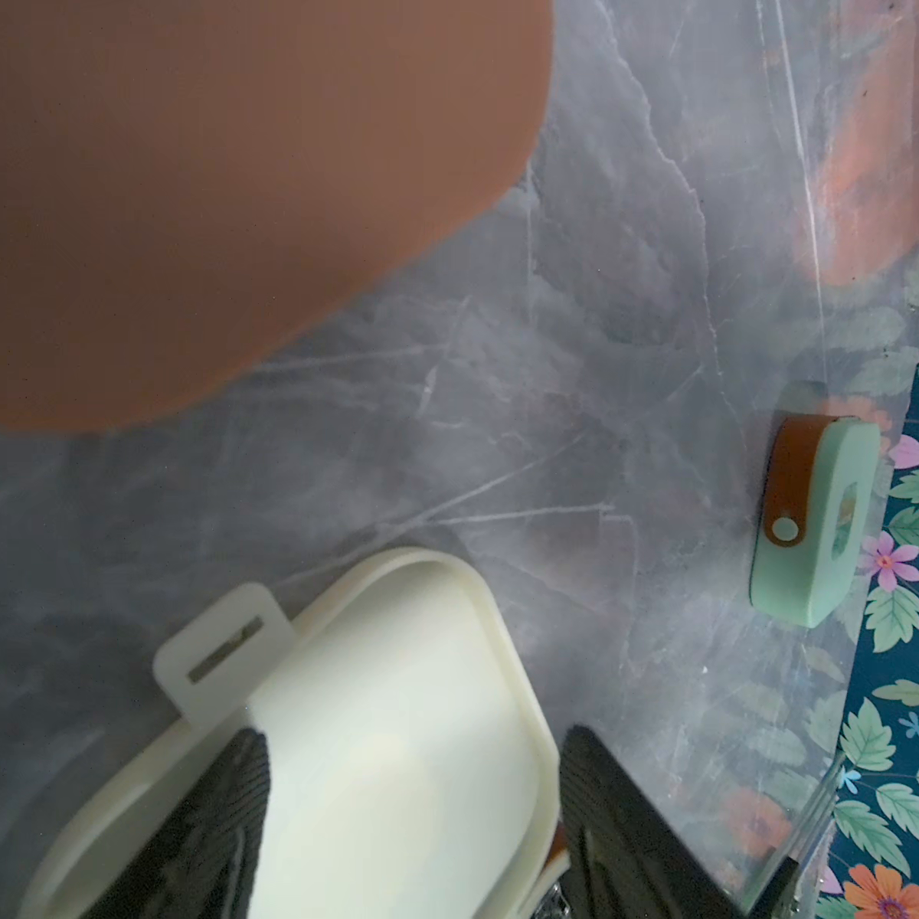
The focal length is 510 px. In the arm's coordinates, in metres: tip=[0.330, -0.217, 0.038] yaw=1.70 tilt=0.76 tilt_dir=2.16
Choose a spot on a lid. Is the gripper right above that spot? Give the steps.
Lid: at (390, 638)
Spot straight below the gripper: (354, 695)
Error right in the picture: about 0.010 m
Error up in the picture: about 0.010 m
Picture right, in the arm's axes = (cos(yaw), sin(yaw)) = (cos(1.70), sin(1.70)) = (-0.129, 0.992)
Picture up, in the arm's axes = (-sin(yaw), cos(yaw)) = (-0.992, -0.129)
Move = error right * picture right + error up * picture up = 0.010 * (-0.129, 0.992) + 0.010 * (-0.992, -0.129) = (-0.011, 0.009) m
New position = tip + move = (0.330, -0.217) + (-0.011, 0.009) = (0.319, -0.208) m
Distance to move = sqrt((-0.011)^2 + 0.009^2) = 0.014 m
Lined up (within 0.02 m)? 0.014 < 0.02, so yes
